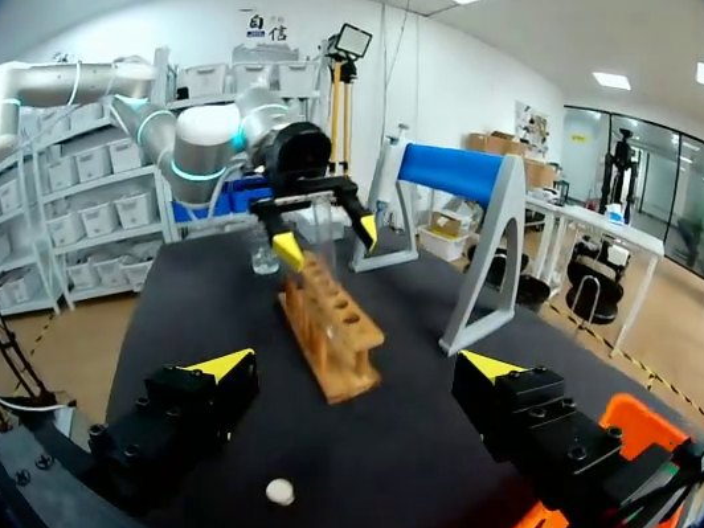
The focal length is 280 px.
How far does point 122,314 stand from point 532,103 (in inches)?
236.23

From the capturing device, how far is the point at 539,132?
367.8 centimetres

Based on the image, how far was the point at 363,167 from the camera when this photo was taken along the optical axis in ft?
8.844

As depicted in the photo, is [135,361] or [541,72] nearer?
[135,361]

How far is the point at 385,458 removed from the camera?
0.225 metres

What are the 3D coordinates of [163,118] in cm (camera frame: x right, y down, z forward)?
(-38.2, -28.9, 41.0)

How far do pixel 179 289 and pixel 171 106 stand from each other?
1593mm

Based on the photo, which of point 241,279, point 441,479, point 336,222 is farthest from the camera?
point 336,222

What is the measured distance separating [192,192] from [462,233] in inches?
93.33

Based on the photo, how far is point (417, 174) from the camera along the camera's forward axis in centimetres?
43.5

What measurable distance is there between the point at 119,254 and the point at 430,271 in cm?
231.8

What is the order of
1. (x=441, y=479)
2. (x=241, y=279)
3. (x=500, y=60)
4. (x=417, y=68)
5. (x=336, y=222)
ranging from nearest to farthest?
(x=441, y=479) < (x=241, y=279) < (x=336, y=222) < (x=417, y=68) < (x=500, y=60)

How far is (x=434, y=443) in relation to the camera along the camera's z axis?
23.6 centimetres

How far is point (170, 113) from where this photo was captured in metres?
0.431

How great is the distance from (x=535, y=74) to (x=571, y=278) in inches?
181.75

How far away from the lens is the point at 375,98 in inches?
95.65

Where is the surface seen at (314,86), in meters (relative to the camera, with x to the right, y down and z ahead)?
(-0.280, -1.278, 1.714)

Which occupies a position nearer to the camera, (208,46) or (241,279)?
(241,279)

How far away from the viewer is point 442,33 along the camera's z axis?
236.8 centimetres

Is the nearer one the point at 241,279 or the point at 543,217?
the point at 241,279

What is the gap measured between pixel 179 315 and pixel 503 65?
15.329ft

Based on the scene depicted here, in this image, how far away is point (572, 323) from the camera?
1.498 metres

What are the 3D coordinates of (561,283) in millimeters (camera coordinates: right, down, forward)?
(1784, 182, 1887)
